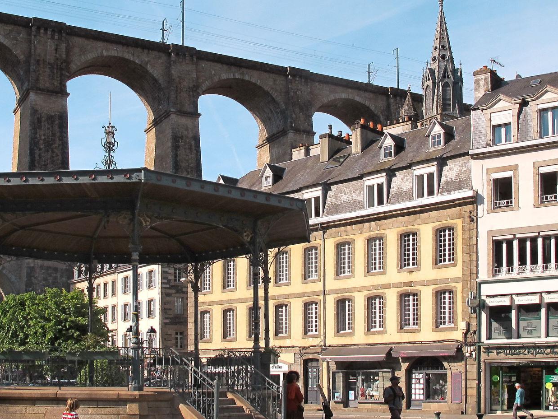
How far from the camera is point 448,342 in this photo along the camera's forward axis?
3542 centimetres

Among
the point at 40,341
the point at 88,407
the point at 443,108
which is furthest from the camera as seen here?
the point at 443,108

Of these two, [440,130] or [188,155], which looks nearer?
[440,130]

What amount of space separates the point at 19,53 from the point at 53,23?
8.42 feet

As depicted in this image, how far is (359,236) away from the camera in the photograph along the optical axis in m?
39.1

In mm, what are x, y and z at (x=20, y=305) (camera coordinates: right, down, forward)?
(-8541, 3165, 32126)

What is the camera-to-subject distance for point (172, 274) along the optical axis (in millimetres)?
54952

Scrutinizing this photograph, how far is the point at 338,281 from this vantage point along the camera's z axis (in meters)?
39.8

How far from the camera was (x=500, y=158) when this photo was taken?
34673 mm

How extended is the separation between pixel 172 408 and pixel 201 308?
31.2 meters

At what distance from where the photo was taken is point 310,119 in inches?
2481

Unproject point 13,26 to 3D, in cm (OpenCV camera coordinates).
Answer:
(-1469, -1011, 5349)

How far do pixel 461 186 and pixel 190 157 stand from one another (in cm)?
2498

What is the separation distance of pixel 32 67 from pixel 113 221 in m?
35.6

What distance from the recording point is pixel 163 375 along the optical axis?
16855mm

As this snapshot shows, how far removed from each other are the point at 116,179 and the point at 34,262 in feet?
127

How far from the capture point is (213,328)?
45.5 m

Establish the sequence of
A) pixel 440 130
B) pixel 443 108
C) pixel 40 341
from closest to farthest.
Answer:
pixel 40 341
pixel 440 130
pixel 443 108

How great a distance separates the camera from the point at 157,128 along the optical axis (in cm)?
5820

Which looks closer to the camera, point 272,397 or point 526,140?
point 272,397

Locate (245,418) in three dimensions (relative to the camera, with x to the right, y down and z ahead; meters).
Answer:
(-0.55, 3.42, 16.01)

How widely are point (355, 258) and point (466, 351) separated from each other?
643cm
